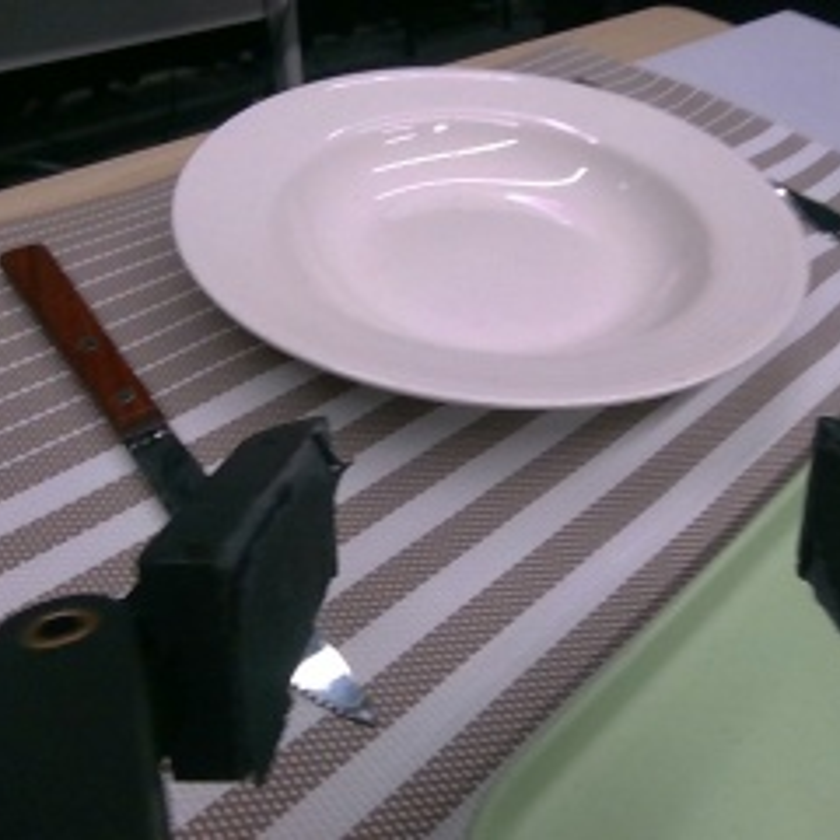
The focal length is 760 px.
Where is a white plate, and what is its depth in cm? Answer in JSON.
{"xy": [474, 236], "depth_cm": 29.9}
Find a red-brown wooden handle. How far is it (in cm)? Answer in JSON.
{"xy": [33, 271], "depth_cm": 25.1}
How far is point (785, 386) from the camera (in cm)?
26.1
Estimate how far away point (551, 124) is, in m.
0.324
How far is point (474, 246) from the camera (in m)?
0.294
